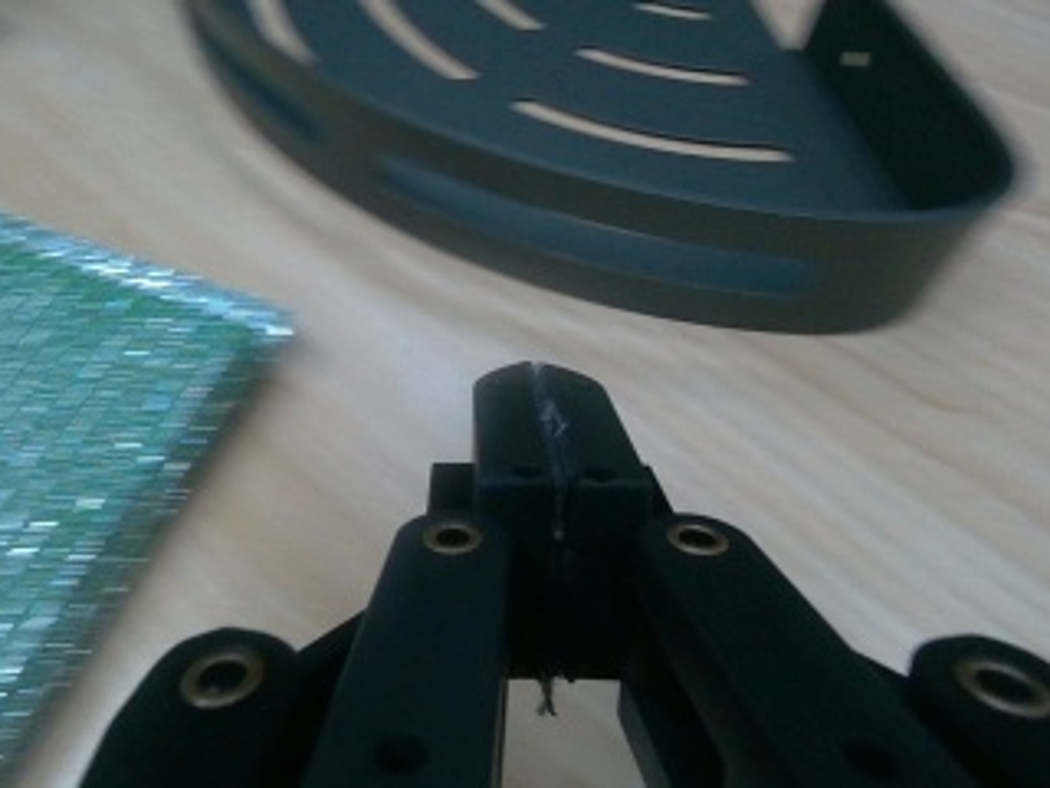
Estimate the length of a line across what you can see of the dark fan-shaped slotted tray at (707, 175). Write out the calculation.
Physical size ≈ 18.1 cm
Edge pixels: (306, 165), (1008, 165)
Apparent size = 1008 − 306 = 702 px
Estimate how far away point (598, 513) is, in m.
0.08
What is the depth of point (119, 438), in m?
0.16
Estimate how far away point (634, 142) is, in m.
0.23
